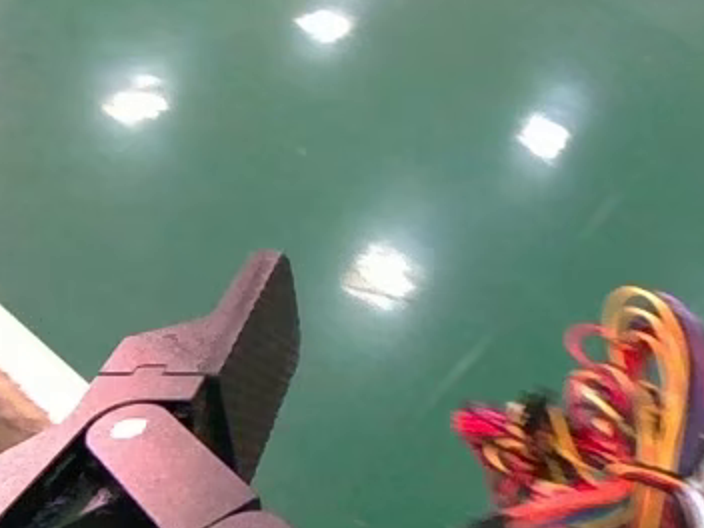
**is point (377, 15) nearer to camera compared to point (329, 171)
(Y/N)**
N.

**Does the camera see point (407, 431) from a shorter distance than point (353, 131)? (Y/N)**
Y.

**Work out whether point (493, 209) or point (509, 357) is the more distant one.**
point (493, 209)

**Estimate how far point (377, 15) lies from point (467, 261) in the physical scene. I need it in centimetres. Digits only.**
104

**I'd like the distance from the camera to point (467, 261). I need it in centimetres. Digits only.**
190

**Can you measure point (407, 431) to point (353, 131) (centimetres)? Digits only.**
88

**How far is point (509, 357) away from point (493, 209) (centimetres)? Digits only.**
46

